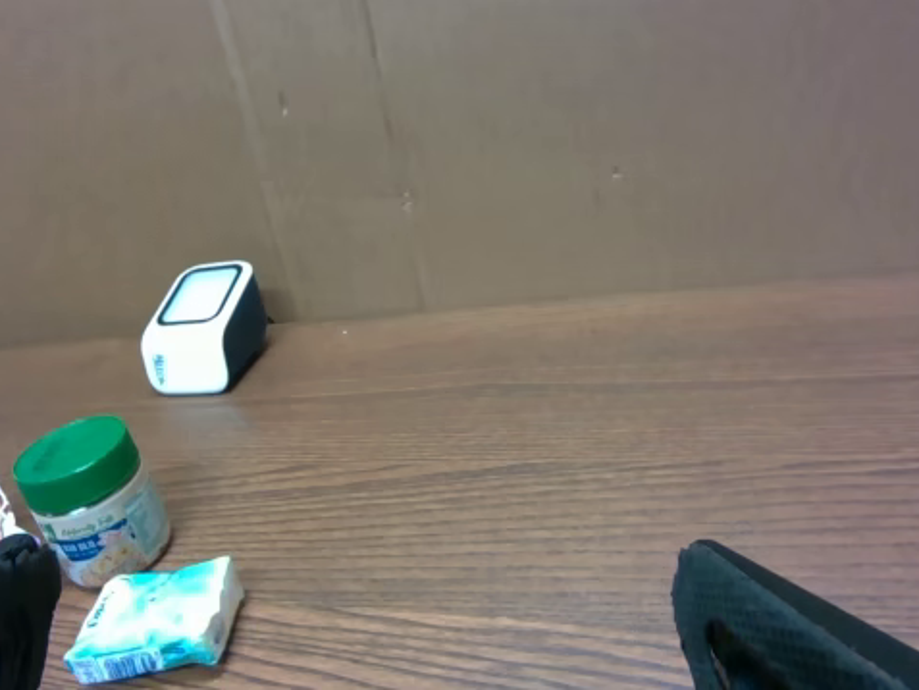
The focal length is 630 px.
**Question:** If the items were listed from top to bottom as they appear in the image, would the green-lidded jar come before the small teal packet at (158, 623)?
**Answer:** yes

**Question:** Would the green-lidded jar sit on the right once the photo is rotated through 180 degrees?
**Answer:** yes

**Question:** With y measured upward from the image's bottom edge, which of the green-lidded jar or the small teal packet at (158, 623) comes first when sorting by y descending?
**Answer:** the green-lidded jar

**Question:** Which gripper side, right or left, should face the green-lidded jar for a sideways push, as the camera sees it?
**Answer:** left

**Question:** Relative to the gripper, which way, left or right in the camera view, is the small teal packet at (158, 623)'s sideways misalignment?
**Answer:** left

**Question:** Would the small teal packet at (158, 623) be in the half of this photo touching the neighbouring image if the neighbour went on the left?
**Answer:** yes

